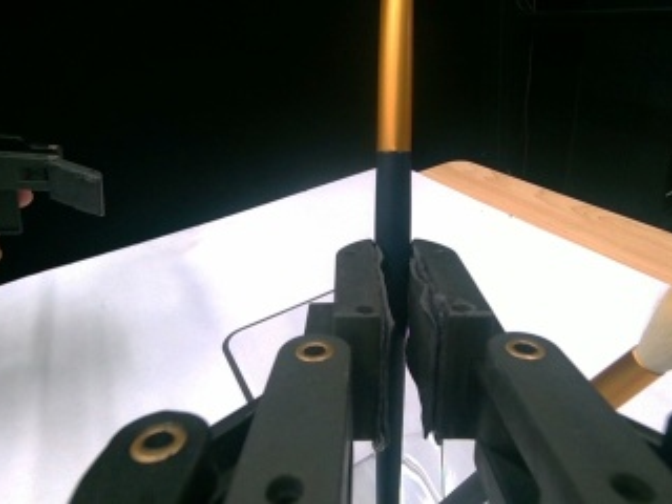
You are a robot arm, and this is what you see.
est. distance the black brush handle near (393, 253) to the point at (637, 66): 158.5 cm
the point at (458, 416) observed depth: 7.7 cm
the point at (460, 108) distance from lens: 130.1 cm
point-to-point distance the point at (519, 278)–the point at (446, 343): 28.8 cm
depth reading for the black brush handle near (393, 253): 9.0 cm
